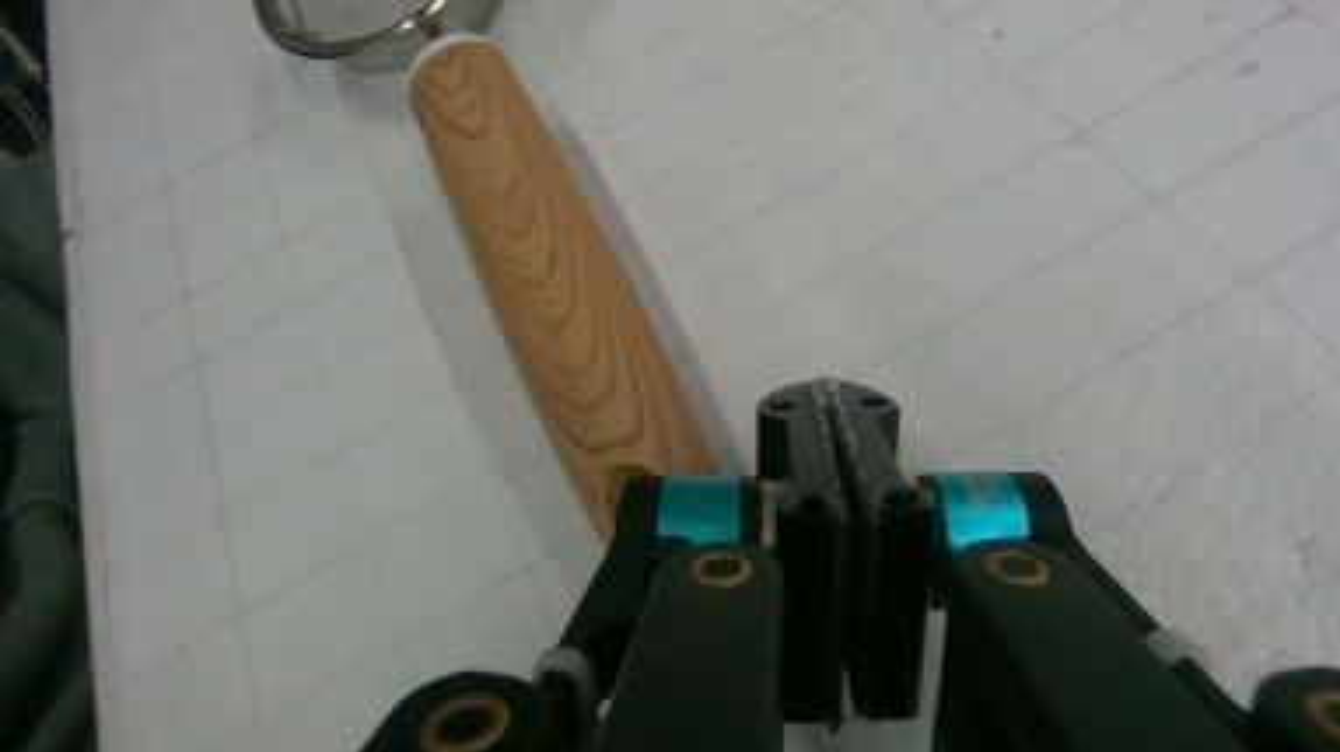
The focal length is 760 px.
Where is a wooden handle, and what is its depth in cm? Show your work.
Position in the image: (568, 309)
Edge pixels: (495, 305), (609, 251)
Size in pixels = √((609 - 495)² + (305 - 251)²) = 126 px
Physical size ≈ 2.0 cm
Depth = focal length · physical size / size in pixels = 760 · 2.0 / 126 = 12.1 cm
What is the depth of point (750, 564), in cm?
6.6
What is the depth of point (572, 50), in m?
0.173
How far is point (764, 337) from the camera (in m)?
0.130
